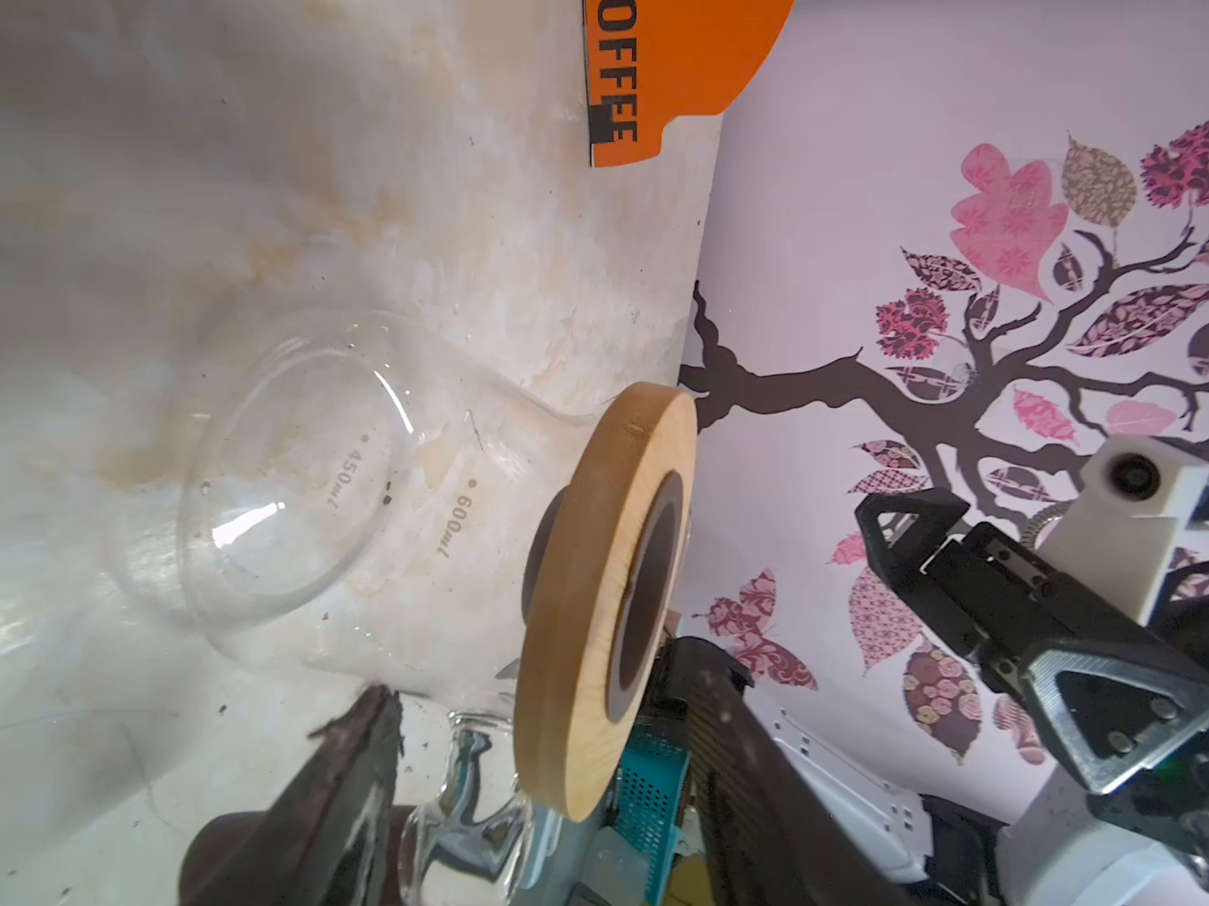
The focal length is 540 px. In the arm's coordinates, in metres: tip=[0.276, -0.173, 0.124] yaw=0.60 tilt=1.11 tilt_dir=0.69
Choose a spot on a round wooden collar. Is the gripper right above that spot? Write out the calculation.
Round wooden collar: pixel (621, 523)
Going straight down, the gripper lands at: (140, 538)
Error right in the picture ~ 0.025 m
Error up in the picture ~ 0.025 m
Picture right, in the arm's axes = (cos(yaw), sin(yaw)) = (cos(0.60), sin(0.60)) = (0.825, 0.565)
Picture up, in the arm's axes = (-sin(yaw), cos(yaw)) = (-0.565, 0.825)
Move = error right * picture right + error up * picture up = 0.025 * (0.825, 0.565) + 0.025 * (-0.565, 0.825) = (0.007, 0.035) m
New position = tip + move = (0.276, -0.173) + (0.007, 0.035) = (0.283, -0.138) m
Length of the move = sqrt(0.007**2 + 0.035**2) = 0.036 m
Lined up (within 0.02 m)? 0.036 >= 0.02, so no
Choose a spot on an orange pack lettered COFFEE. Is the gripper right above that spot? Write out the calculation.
Orange pack lettered COFFEE: pixel (685, 11)
Going straight down, the gripper lands at: (140, 538)
Error right in the picture ~ 0.276 m
Error up in the picture ~ 0.158 m
Picture right, in the arm's axes = (cos(yaw), sin(yaw)) = (cos(0.60), sin(0.60)) = (0.825, 0.565)
Picture up, in the arm's axes = (-sin(yaw), cos(yaw)) = (-0.565, 0.825)
Move = error right * picture right + error up * picture up = 0.276 * (0.825, 0.565) + 0.158 * (-0.565, 0.825) = (0.138, 0.286) m
New position = tip + move = (0.276, -0.173) + (0.138, 0.286) = (0.414, 0.113) m
Length of the move = sqrt(0.138**2 + 0.286**2) = 0.318 m
Lined up (within 0.02 m)? 0.318 >= 0.02, so no
